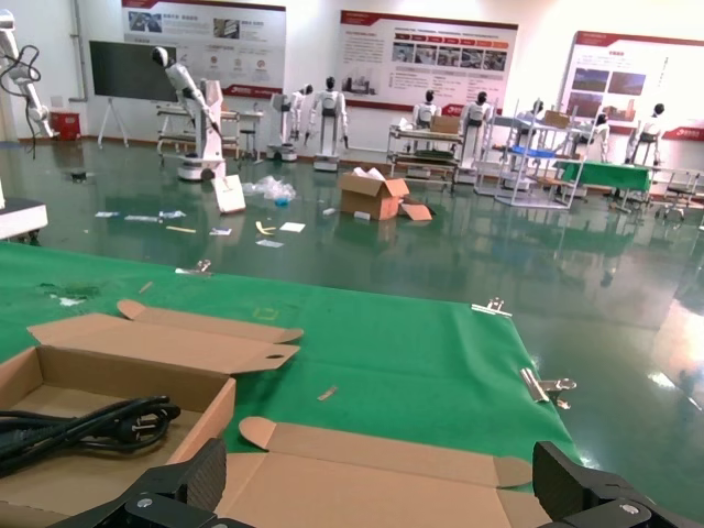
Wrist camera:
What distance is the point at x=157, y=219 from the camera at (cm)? Close to 387 centimeters.
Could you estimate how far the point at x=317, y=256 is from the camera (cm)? Approximately 332 centimeters.
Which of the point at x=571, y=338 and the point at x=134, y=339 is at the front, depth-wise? Pretty sure it's the point at x=134, y=339.
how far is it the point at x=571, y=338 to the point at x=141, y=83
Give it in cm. Roughly 703 centimeters.
